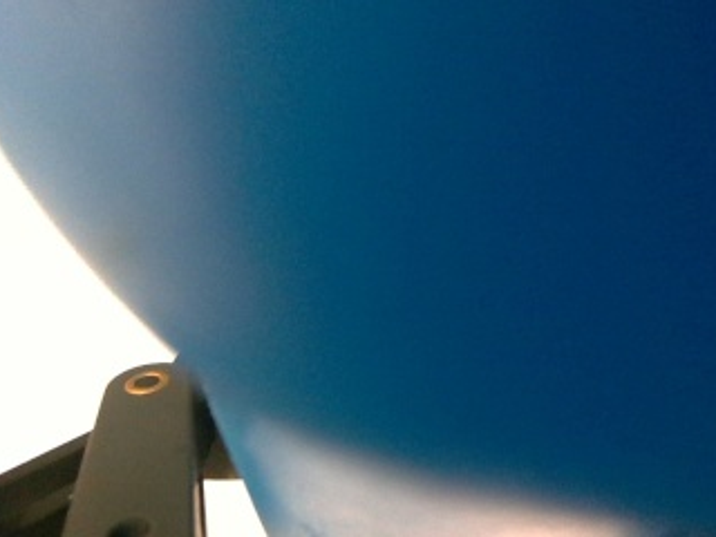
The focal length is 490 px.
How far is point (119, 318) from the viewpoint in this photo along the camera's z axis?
192mm

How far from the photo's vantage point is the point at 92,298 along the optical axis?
7.80 inches

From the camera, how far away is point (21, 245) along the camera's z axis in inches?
8.54

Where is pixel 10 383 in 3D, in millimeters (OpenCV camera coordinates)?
(-127, 42, 174)

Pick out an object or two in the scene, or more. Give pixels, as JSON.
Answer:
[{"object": "bottle", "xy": [502, 224]}]

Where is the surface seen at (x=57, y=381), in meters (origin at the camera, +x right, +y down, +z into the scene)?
(-0.110, 0.041, 0.174)

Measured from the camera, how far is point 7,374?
17.6 cm

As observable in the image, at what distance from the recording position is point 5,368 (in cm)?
17.8

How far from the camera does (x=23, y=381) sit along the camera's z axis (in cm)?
17.4

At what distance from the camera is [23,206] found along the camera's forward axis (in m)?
0.233

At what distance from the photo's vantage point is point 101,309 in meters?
0.195
